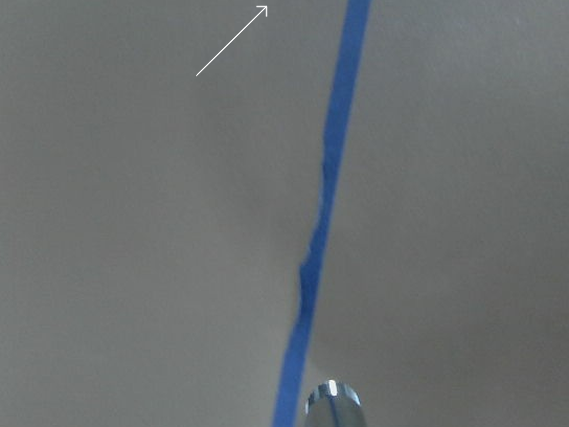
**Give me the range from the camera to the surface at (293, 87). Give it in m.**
0.217 meters

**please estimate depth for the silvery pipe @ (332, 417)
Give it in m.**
0.155 meters

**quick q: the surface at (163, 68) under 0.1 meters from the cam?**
no

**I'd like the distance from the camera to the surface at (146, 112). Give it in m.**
0.229 meters

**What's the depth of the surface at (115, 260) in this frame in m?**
0.232 meters

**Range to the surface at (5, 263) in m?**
0.242 meters

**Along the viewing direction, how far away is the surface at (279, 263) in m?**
0.219 meters

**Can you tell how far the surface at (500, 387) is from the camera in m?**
0.204 meters

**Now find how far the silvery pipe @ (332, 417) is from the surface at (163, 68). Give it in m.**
0.168 meters

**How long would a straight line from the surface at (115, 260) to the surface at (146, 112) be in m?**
0.071 meters

